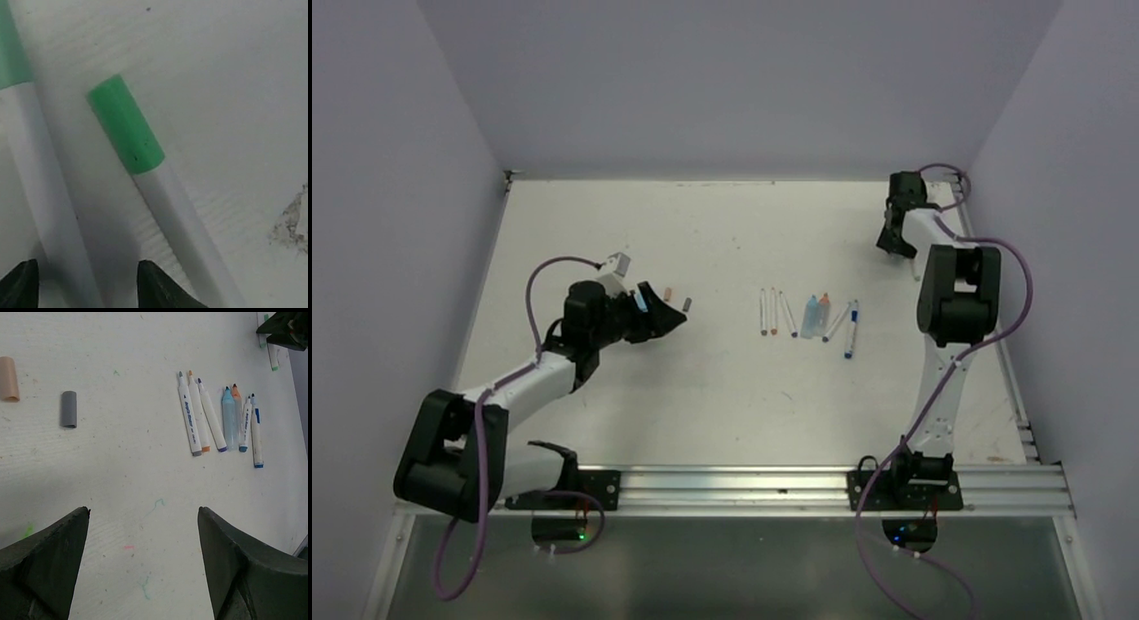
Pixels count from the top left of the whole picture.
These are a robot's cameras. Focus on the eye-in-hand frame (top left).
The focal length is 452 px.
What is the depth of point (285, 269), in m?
0.162
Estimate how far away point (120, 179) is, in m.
0.149
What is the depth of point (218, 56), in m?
0.145
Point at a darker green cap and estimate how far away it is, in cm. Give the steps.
Position in the image: (125, 123)
Edges: (101, 84), (150, 171)
Size in pixels = √((150 - 101)² + (171 - 84)²) = 100 px
Physical size ≈ 3.1 cm
Distance from the camera = focal length × physical size / size in pixels = 452 × 3.1 / 100 = 14.0 cm
